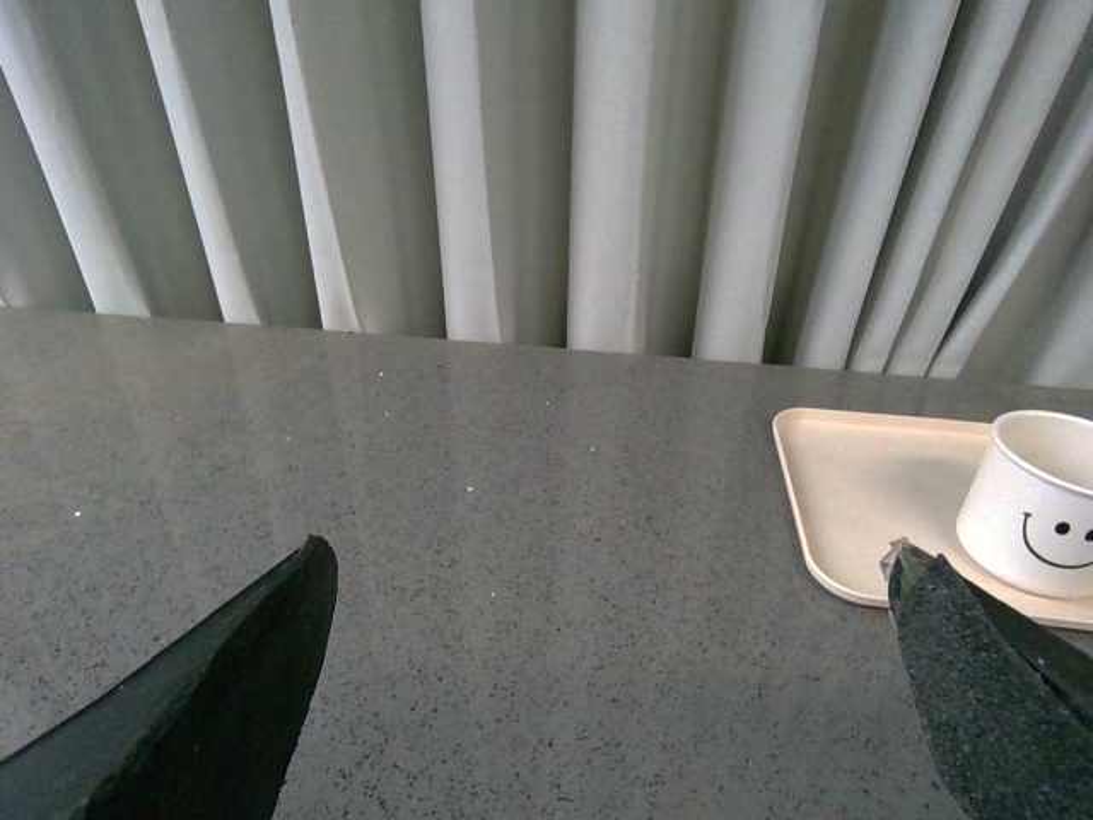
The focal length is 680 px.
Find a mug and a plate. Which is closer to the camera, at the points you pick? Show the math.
Mug: at (1035, 504), depth ~ 40.0 cm
Plate: at (853, 497), depth ~ 51.0 cm
Comparison: 40.0 < 51.0
Closer to the camera: mug
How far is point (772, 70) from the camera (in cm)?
55.0
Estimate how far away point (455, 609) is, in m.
0.412
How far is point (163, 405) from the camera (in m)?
0.616
